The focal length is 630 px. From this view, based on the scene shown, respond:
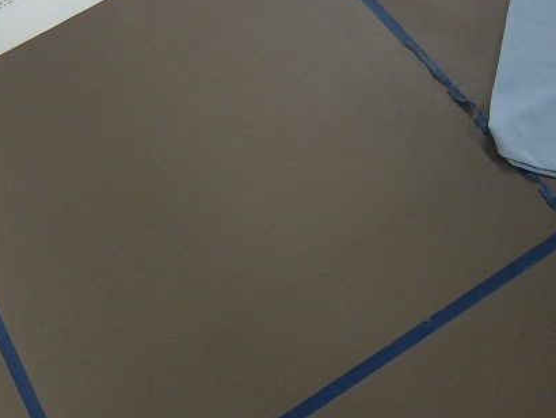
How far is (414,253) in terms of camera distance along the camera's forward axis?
47.5cm

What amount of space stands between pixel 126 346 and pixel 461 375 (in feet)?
0.781

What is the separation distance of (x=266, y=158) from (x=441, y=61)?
0.171 m

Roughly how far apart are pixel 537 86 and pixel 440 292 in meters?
0.196

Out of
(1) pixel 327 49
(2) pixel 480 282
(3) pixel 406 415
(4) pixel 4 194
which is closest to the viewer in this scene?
(3) pixel 406 415

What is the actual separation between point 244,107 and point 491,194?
0.209m

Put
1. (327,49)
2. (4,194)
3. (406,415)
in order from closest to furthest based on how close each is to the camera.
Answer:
(406,415) < (4,194) < (327,49)

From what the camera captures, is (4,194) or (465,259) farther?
(4,194)

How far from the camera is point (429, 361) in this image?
0.445 meters

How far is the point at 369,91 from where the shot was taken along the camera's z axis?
530mm

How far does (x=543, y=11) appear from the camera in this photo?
552mm

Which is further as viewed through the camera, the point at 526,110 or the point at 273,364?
the point at 526,110

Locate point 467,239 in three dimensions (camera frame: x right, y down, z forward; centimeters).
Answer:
(14.1, 2.3, 47.7)

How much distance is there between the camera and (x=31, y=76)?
0.551 meters

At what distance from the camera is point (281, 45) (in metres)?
0.552

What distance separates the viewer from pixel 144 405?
0.442 metres

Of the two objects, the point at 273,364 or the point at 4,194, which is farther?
the point at 4,194

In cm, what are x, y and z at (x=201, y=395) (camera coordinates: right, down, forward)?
(-5.4, 13.1, 44.2)

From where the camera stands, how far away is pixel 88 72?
0.550 m

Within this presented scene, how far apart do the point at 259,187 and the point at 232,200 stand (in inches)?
0.93

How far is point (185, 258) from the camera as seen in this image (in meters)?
0.481

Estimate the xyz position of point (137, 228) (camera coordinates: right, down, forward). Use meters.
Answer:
(-0.110, 0.015, 0.492)

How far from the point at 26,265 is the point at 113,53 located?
0.202m
